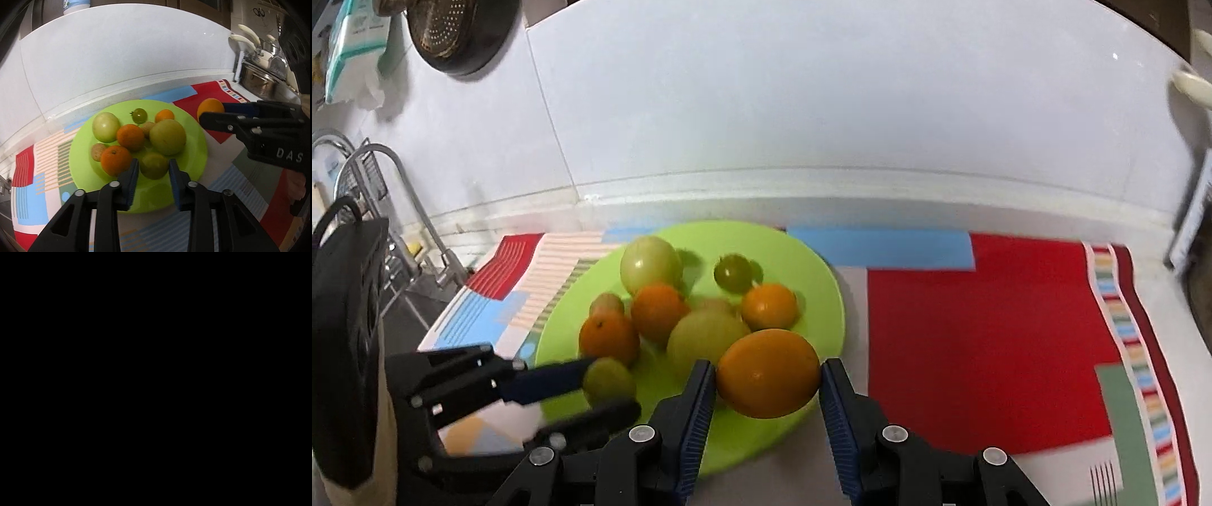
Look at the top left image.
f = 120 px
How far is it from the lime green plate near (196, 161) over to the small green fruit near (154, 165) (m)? about 0.070 m
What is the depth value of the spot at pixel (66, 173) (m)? about 0.148 m
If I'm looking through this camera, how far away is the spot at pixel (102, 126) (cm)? about 16.7 cm
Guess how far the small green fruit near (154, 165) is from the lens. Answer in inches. about 4.2 in
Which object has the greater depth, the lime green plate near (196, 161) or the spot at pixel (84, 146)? the spot at pixel (84, 146)
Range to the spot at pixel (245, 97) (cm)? about 33.1 cm
